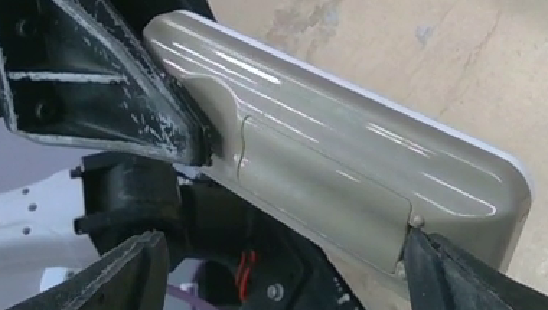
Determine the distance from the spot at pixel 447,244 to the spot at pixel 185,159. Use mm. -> roughly 87 mm
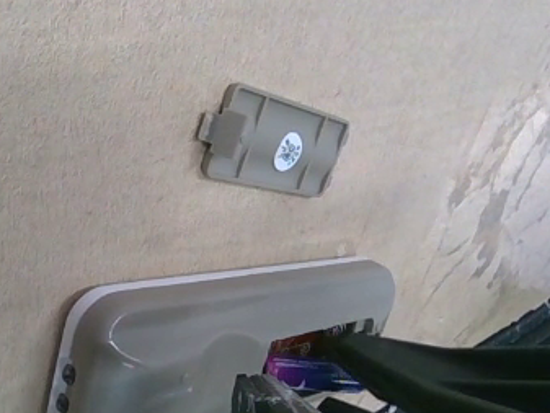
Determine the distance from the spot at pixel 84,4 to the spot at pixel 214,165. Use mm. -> roughly 56 mm
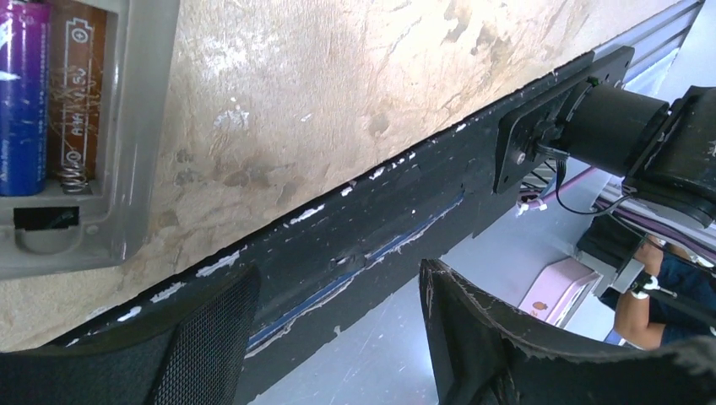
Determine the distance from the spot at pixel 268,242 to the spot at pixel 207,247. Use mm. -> roughly 27 mm
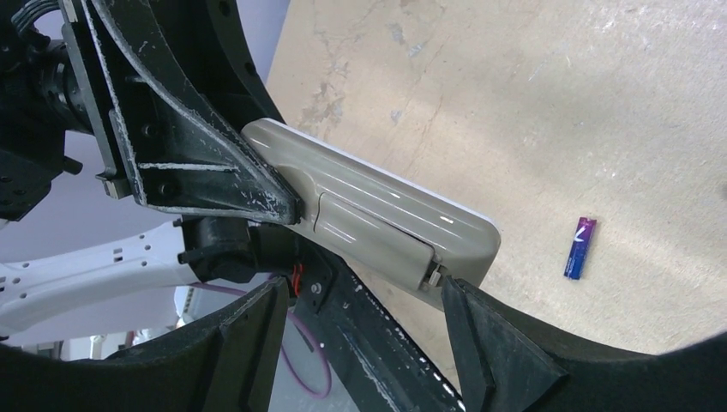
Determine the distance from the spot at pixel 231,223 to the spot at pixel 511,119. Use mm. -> roughly 318 mm
